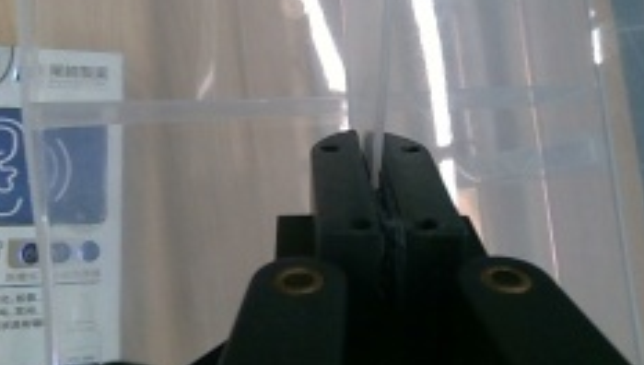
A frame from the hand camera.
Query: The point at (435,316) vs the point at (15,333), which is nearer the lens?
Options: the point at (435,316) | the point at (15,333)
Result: the point at (435,316)
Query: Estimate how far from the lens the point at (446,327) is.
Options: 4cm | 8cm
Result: 8cm
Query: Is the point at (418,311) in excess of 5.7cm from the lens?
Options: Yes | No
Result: Yes
